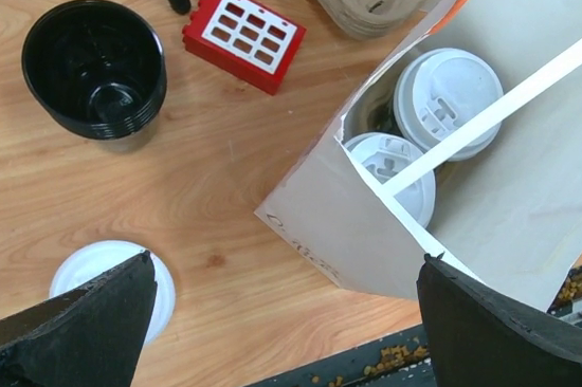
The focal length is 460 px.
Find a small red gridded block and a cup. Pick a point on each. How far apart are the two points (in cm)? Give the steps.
Small red gridded block: at (240, 36), depth ≈ 41.7 cm
Cup: at (93, 50), depth ≈ 34.5 cm
Difference across the image ≈ 11.1 cm
Depth difference = 41.7 − 34.5 = 7.2 cm
Total distance = √(difference across the image² + depth difference²) = √(11.1² + 7.2²) = 13.2 cm
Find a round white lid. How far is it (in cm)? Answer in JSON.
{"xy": [99, 256], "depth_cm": 36.4}
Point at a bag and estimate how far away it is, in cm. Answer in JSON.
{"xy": [548, 5], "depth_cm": 30.0}
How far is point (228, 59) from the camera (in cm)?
42.0
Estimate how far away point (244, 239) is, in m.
0.426
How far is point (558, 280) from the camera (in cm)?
18.2
